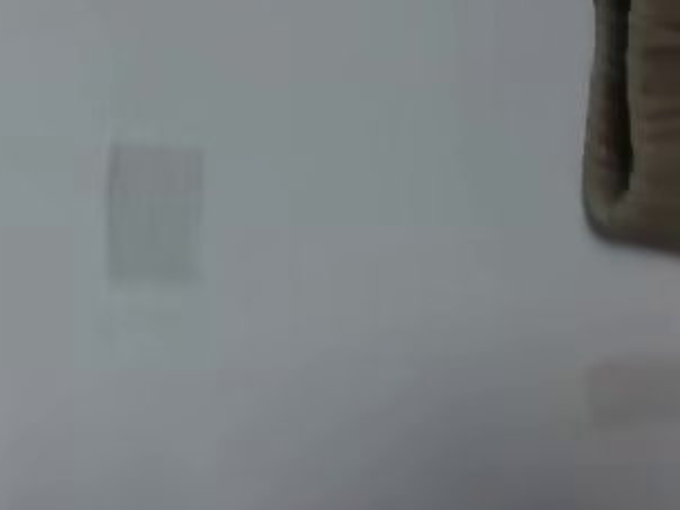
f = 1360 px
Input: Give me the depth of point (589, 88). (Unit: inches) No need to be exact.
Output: Around 12 inches.
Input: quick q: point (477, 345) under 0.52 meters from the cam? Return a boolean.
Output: True
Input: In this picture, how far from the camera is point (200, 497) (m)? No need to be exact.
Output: 0.26 meters.
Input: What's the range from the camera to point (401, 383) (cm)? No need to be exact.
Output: Close to 28 centimeters.
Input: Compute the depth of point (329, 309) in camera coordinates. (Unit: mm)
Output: Estimated at 277 millimeters.
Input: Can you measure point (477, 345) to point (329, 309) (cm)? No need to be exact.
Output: ~3 centimeters
